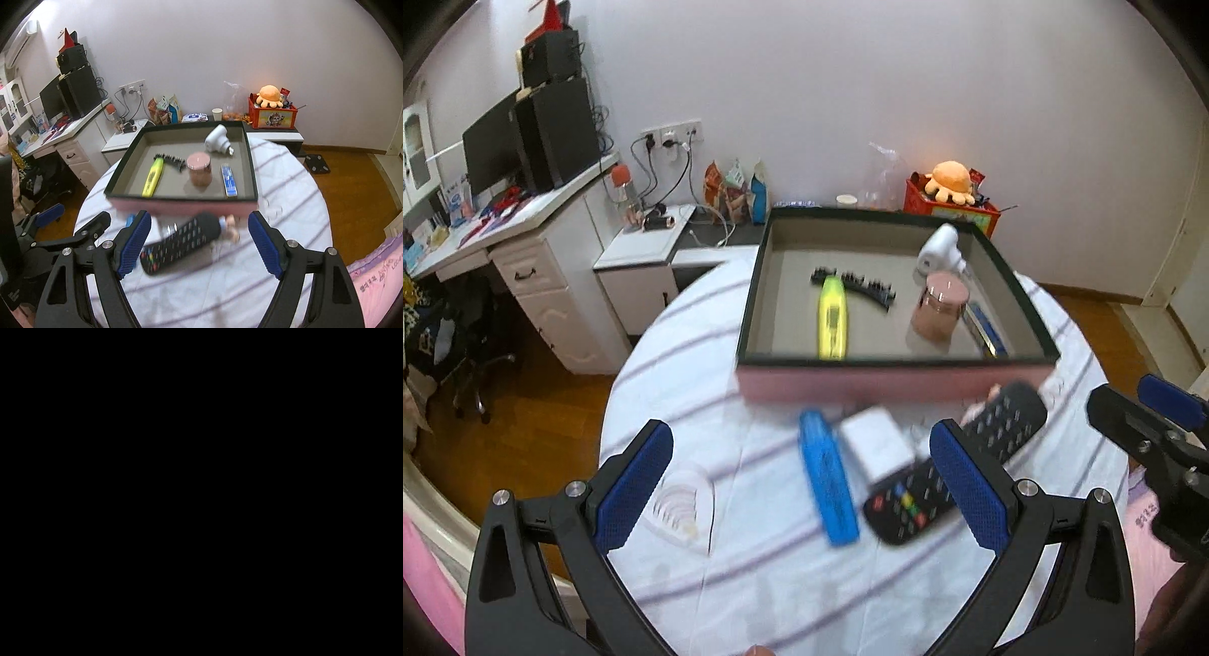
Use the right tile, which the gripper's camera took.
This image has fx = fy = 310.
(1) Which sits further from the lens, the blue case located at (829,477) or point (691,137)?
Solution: Point (691,137).
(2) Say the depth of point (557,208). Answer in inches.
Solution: 27.1 inches.
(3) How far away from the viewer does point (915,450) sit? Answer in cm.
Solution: 22.0 centimeters.
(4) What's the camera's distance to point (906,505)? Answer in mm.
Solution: 177 millimeters.
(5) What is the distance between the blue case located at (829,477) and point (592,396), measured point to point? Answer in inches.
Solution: 48.2 inches.
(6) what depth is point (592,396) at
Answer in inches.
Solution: 41.3 inches.
